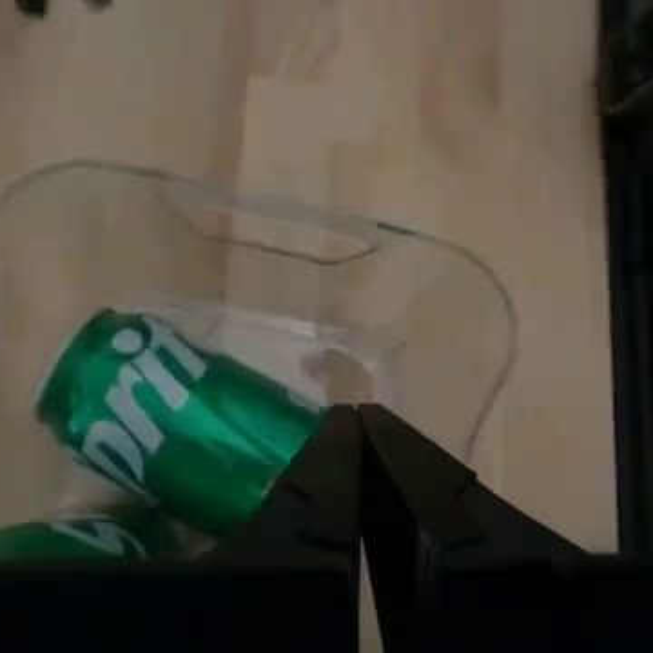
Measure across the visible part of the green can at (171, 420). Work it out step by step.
Real size ≈ 5.8 cm
Opposite edges: (131, 491), (210, 353)
Size in the image = sqrt((210 - 131)^2 + (491 - 353)^2) = 159 px
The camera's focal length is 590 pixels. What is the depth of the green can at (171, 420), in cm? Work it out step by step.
Distance from the camera = focal length * real size / size in the image = 590 * 5.8 / 159 = 21.5 cm
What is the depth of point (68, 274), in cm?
28.6
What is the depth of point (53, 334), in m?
0.280
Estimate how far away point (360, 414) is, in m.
0.100
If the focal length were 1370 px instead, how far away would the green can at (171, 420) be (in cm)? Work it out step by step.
Distance from the camera = focal length * real size / size in the image = 1370 * 5.8 / 159 = 50.0 cm
